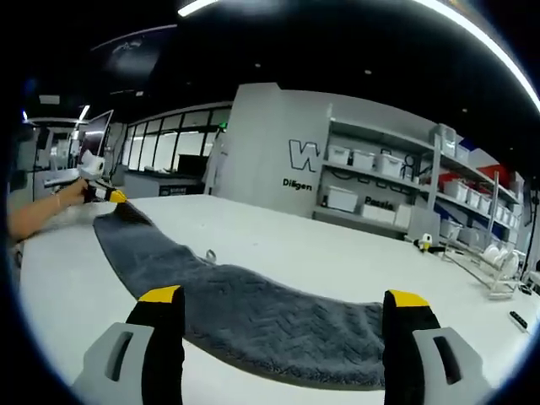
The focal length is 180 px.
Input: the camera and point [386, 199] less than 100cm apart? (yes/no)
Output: No
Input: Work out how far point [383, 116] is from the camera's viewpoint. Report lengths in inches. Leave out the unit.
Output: 89.0
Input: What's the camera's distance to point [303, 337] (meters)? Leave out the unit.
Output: 0.178
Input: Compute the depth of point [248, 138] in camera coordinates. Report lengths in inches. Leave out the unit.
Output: 107.7
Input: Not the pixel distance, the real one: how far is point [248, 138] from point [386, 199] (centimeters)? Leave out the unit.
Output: 237.8
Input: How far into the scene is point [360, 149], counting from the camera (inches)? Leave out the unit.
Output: 95.2
